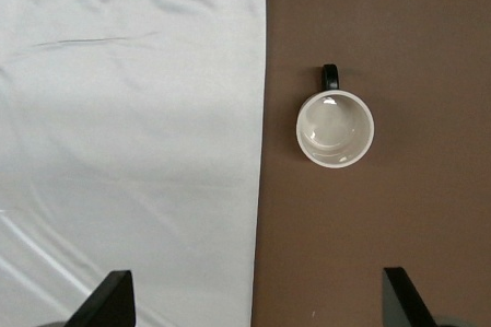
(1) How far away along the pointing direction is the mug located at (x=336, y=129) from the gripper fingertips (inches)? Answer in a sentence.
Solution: Along where the gripper points, the separation between its tips and the mug located at (x=336, y=129) is 17.1 inches.
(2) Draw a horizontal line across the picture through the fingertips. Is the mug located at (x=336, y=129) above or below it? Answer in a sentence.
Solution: The mug located at (x=336, y=129) appears above the fingertips in the picture.
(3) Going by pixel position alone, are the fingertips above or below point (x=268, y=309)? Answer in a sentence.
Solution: In the picture, the fingertips are above point (x=268, y=309).
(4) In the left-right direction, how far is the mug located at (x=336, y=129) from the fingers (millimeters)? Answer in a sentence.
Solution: With respect to the gripper tips, the lateral displacement of the mug located at (x=336, y=129) is 84 millimeters to the right.
